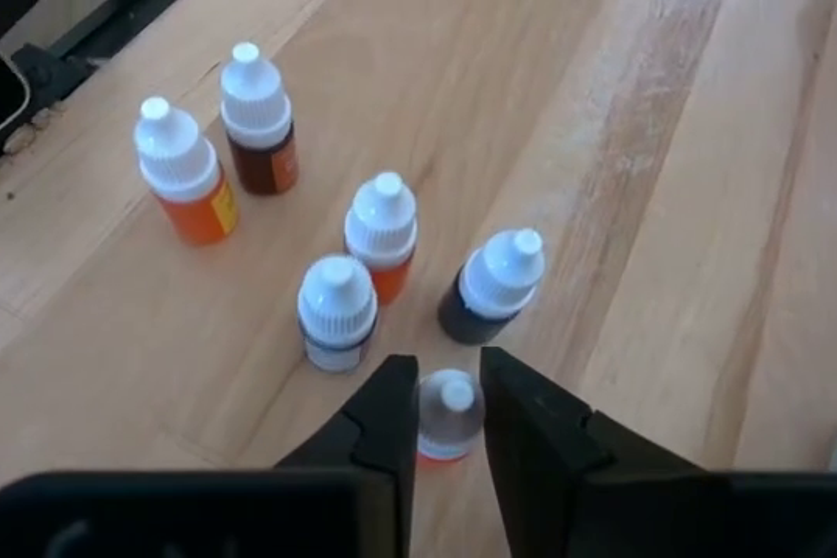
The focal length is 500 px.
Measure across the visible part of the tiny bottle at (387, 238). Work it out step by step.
Real size ≈ 1.7 cm
Edges: (346, 238), (416, 238)
Size in pixels = 416 - 346 = 70 px
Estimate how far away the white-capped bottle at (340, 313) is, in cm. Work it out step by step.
Real size ≈ 1.7 cm
Edges: (297, 313), (377, 313)
Size in pixels = 377 - 297 = 80 px
Depth = focal length × real size / size in pixels = 500 × 1.7 / 80 = 10.6 cm
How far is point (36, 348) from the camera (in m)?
0.131
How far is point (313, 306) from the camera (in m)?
0.104
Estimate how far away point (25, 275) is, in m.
0.138
